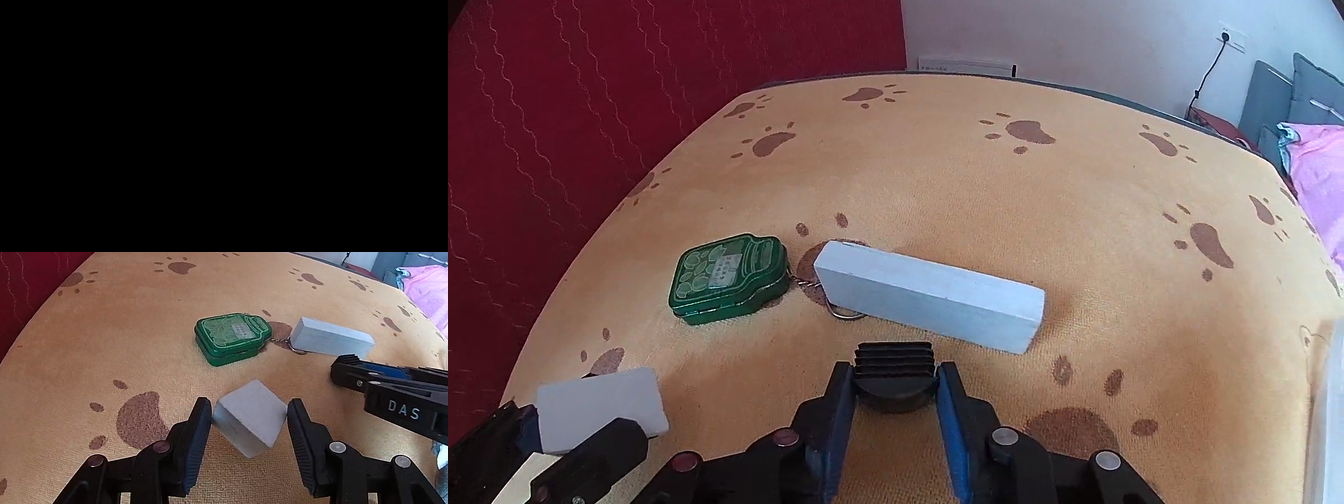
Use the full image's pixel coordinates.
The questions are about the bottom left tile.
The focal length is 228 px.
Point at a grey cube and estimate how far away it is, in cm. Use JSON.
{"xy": [249, 423], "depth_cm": 10.7}
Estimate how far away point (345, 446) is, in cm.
7.6
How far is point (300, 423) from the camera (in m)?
0.098
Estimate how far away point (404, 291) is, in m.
1.303
